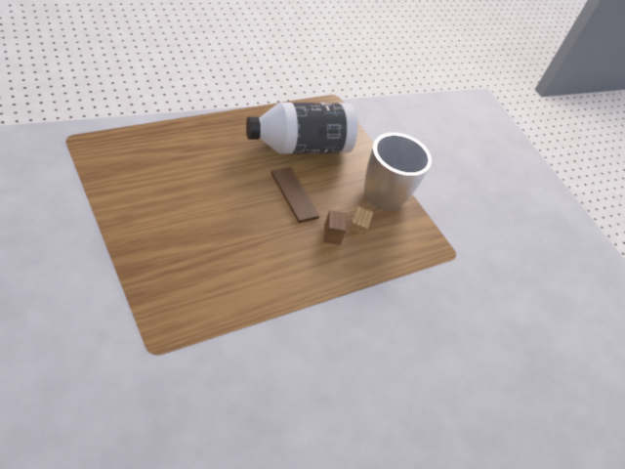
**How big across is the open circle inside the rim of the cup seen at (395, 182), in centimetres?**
6.9

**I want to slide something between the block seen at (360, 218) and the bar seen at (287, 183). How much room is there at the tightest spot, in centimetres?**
4.1

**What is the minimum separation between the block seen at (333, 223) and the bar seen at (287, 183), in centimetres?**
1.1

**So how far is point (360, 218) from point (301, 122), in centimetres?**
14.6

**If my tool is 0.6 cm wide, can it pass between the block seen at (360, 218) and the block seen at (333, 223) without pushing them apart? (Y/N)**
Y

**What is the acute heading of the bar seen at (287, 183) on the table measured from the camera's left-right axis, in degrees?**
64

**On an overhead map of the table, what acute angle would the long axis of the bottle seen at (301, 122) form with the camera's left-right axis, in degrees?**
14

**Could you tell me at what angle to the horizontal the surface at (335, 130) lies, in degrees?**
53

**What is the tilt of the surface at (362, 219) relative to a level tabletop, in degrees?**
0

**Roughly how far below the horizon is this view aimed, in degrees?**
48

